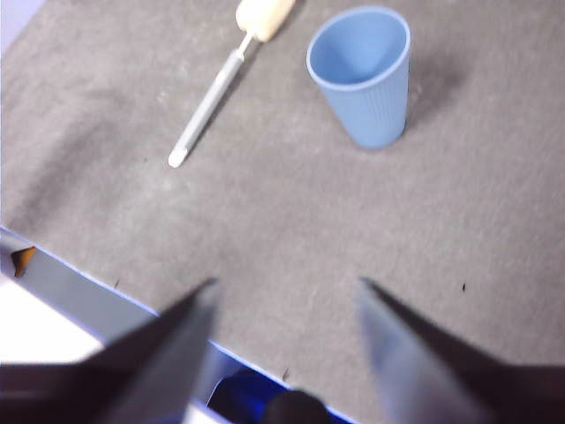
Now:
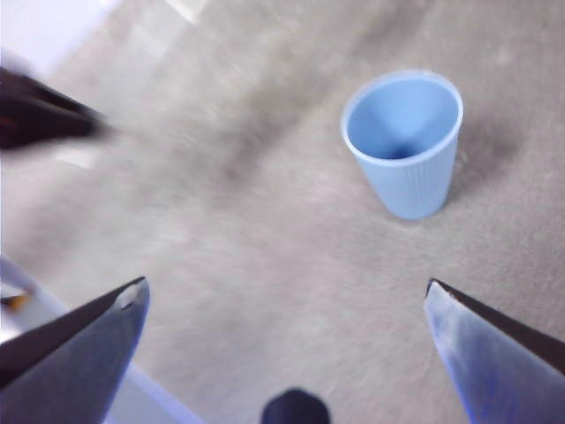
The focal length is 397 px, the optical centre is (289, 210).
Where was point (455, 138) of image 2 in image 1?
[404, 62]
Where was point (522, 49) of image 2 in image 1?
out of view
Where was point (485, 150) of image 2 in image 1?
[437, 81]
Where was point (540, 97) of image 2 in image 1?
[484, 30]
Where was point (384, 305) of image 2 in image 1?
[355, 221]
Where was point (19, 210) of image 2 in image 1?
[4, 178]
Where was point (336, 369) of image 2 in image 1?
[317, 278]
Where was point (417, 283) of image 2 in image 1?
[382, 200]
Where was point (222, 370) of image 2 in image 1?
[216, 293]
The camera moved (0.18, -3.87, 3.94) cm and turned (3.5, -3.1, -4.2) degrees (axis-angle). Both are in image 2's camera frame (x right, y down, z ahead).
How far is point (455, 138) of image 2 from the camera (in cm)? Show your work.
Match in image 1: (404, 62)
Lens distortion: small
Corrected for the turn = (404, 62) rotated by (-3.5, 3.1, 4.2) degrees = (435, 96)
Parallax in y = 96 - 138 = -42 px
Pixels from centre = 96 - 210 = -114 px
Depth = (focal length · move down - pixels from centre · move ahead) / parallax = (397 · (-3.87) - (-114) · 3.94) / (-42) = (-1536.39 - (-449.16)) / (-42) = -1087.23 / (-42) = 25.9 cm
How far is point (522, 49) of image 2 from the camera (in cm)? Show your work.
Match in image 1: out of view, so can't triangulate
Depth by eye ≈ 39.6 cm
